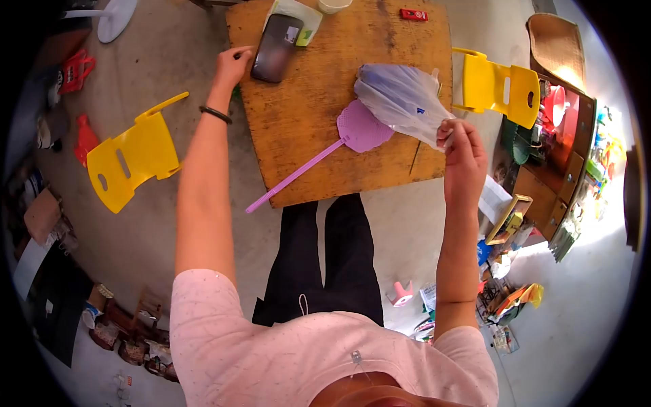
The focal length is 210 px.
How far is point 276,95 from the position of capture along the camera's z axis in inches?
18.00

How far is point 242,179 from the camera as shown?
1133mm

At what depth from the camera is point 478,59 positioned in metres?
0.609

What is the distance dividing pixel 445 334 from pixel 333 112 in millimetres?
536

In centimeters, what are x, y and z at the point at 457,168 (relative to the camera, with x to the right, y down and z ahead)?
(18.0, -4.2, 23.4)

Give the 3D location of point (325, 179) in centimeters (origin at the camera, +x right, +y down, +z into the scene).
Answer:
(0.9, -5.8, 60.9)

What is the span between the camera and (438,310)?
322mm

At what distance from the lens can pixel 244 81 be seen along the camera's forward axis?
1.383 ft

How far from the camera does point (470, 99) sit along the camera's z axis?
734 millimetres

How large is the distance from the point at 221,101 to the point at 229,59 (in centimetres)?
10.2

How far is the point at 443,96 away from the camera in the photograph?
49.0cm

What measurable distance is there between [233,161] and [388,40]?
964 mm

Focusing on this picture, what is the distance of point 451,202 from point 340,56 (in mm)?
411

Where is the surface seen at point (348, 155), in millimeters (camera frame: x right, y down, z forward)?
(74, -123, 574)

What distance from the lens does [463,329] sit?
0.219 meters

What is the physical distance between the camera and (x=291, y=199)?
627 mm

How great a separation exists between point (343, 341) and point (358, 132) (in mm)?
480
